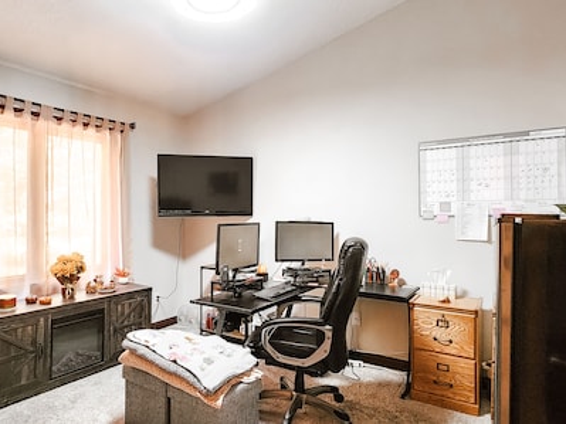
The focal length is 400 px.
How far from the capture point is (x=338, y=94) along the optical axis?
3.73m

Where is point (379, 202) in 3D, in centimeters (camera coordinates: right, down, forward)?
(80, -8, 354)

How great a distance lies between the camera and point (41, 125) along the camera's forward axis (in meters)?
3.01

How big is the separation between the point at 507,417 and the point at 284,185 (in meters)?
3.02

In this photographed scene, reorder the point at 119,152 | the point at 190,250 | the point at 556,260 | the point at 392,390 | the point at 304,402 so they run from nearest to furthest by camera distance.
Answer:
the point at 556,260, the point at 304,402, the point at 392,390, the point at 119,152, the point at 190,250

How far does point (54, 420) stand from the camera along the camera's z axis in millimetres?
2323

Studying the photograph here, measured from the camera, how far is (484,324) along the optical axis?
3.18 meters

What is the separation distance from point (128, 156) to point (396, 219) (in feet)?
8.35

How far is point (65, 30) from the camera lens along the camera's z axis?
2.65m

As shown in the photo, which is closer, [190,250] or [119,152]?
[119,152]

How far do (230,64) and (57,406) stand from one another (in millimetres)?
3107

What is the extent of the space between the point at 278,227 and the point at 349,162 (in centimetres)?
86

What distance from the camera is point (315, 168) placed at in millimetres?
3831

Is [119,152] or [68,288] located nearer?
[68,288]

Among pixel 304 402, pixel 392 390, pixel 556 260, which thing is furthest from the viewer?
pixel 392 390

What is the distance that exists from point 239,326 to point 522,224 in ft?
9.80

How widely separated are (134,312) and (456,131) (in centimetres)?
305

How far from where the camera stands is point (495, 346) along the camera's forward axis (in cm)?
121

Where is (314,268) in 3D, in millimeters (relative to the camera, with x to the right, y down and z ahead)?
(268, 521, 3726)

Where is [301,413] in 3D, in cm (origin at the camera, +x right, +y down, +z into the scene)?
(11, 130, 260)

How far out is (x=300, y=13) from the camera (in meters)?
3.17

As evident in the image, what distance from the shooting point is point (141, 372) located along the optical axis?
2.23 m
